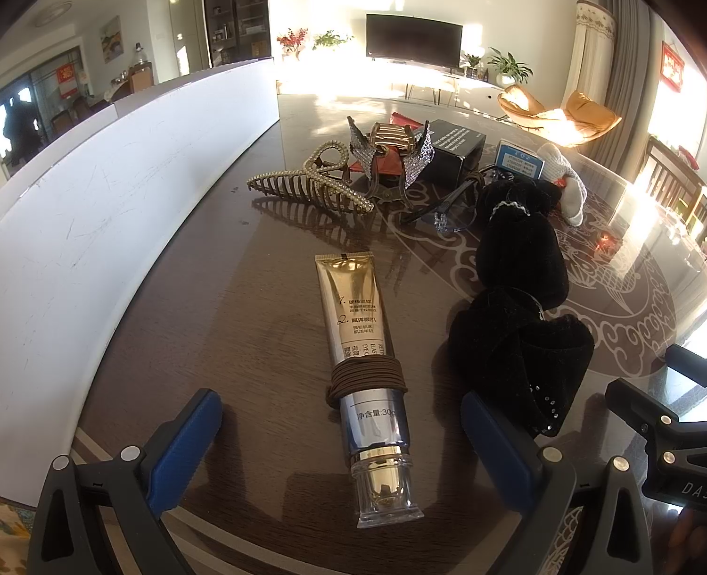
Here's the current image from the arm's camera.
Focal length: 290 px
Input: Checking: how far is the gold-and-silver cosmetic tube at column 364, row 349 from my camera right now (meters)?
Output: 0.115 m.
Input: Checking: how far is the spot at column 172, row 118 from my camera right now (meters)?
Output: 0.152 m.
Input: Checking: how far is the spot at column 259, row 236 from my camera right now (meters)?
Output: 0.192 m.
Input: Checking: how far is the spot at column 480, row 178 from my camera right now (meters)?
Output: 0.202 m.
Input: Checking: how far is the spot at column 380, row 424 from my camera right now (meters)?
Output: 0.091 m.
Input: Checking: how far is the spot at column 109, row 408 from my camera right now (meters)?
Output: 0.103 m.
